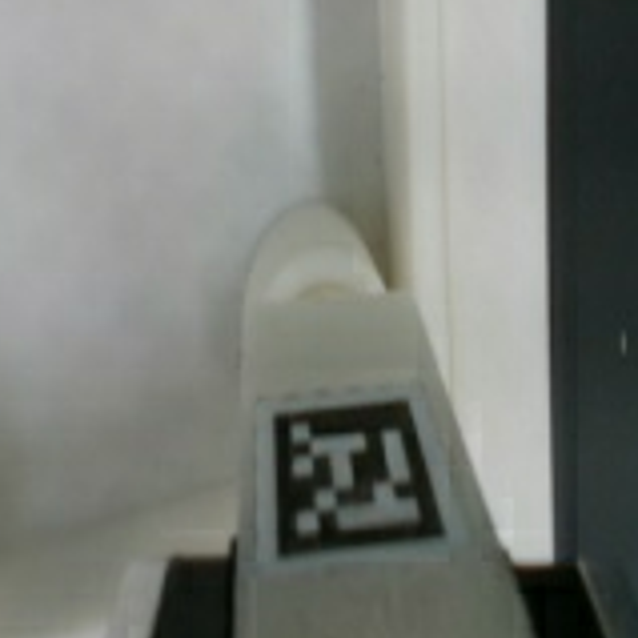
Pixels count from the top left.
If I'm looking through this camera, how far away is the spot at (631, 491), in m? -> 0.174m
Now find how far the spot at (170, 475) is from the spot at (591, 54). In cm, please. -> 11.8cm
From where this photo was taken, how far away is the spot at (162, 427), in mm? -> 153mm
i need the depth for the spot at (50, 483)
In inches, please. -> 6.0in
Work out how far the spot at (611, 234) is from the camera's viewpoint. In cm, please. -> 16.2cm
